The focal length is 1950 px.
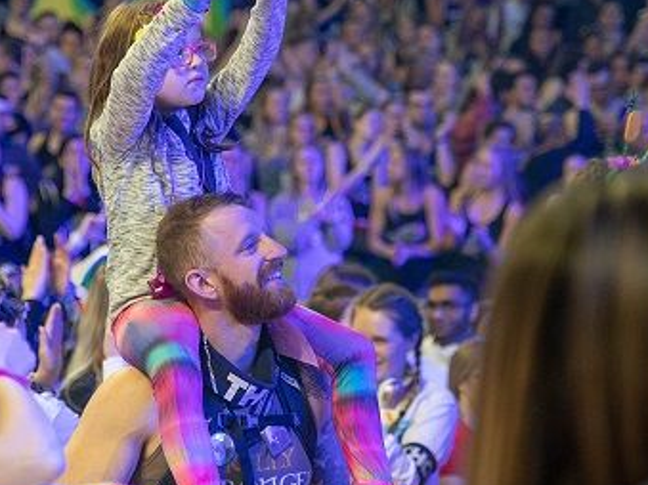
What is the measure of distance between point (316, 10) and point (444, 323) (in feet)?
23.3

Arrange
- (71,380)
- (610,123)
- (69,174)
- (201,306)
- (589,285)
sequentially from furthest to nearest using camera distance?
(610,123), (69,174), (71,380), (201,306), (589,285)

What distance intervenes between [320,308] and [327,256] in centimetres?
405

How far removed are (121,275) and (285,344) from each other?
0.47 m

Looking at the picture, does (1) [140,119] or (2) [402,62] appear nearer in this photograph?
(1) [140,119]

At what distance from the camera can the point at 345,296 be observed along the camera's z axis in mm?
7172

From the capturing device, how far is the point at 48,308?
19.4 ft

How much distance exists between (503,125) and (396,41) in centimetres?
255

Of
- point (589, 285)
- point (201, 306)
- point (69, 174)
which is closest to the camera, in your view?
point (589, 285)

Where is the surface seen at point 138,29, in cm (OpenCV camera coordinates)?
(-45, -51, 469)

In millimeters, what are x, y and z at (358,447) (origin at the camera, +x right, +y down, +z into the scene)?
(79, 472, 4482)

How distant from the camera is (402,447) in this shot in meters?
6.17

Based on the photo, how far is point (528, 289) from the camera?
162 cm

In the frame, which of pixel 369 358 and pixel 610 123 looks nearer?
pixel 369 358

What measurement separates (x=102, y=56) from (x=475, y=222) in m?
7.16

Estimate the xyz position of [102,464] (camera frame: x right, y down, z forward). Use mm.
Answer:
(-490, 492, 4294)

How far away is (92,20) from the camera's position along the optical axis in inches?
575

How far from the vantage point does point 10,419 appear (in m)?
2.84

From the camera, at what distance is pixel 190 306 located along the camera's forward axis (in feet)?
14.5

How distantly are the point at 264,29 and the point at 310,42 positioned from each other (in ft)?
31.2

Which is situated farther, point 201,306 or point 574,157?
point 574,157

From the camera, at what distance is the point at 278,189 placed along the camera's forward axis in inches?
476

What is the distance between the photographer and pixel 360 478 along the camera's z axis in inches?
176
